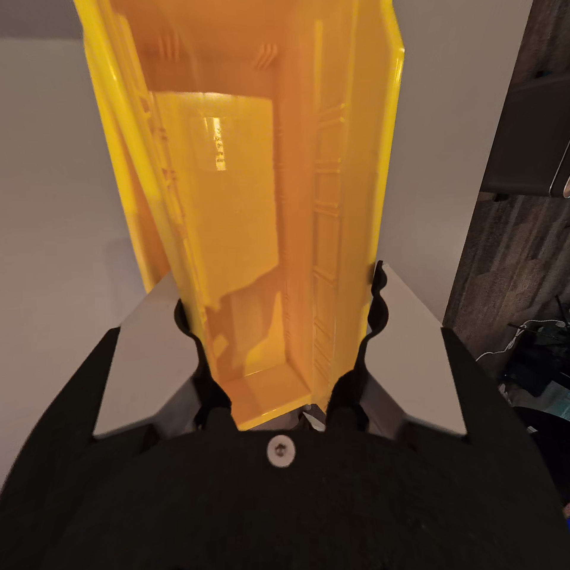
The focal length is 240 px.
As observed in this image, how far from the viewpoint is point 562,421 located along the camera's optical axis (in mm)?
1792

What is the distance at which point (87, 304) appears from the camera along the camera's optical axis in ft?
0.818

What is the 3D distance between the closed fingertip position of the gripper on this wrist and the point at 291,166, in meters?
0.088

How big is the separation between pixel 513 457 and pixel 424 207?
38.2 cm

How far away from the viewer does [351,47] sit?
0.121 metres

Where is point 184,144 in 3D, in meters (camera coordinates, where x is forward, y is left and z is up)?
(0.173, 0.073, 0.102)

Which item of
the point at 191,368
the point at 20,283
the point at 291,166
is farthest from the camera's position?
the point at 20,283

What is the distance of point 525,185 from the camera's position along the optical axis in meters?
1.007

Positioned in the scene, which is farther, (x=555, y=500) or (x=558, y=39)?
(x=558, y=39)

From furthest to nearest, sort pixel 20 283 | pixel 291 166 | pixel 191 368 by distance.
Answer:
pixel 20 283 → pixel 291 166 → pixel 191 368

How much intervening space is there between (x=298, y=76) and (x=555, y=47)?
1.780 m

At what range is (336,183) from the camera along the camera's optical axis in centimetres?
15.4

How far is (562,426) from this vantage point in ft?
5.774

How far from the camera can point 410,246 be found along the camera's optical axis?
0.386m

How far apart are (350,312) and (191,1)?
21.0 cm

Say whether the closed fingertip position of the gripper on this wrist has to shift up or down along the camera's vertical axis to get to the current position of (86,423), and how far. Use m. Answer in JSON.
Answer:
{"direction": "down", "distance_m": 0.048}

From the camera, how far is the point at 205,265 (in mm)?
208

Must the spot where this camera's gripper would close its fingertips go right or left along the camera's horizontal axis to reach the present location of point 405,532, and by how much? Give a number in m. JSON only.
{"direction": "right", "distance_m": 0.020}

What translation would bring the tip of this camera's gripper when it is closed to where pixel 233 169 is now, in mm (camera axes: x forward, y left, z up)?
(39, 41, 78)

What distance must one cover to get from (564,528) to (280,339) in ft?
0.772

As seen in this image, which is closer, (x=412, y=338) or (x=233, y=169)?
(x=412, y=338)

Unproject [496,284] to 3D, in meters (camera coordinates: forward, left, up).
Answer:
(1.717, -1.517, 0.005)

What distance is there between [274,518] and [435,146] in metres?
0.420

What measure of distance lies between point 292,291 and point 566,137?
1.312 m

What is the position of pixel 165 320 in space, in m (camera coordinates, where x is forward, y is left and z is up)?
(0.088, 0.044, -0.013)

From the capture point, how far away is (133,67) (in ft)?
0.394

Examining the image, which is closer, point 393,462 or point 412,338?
point 393,462
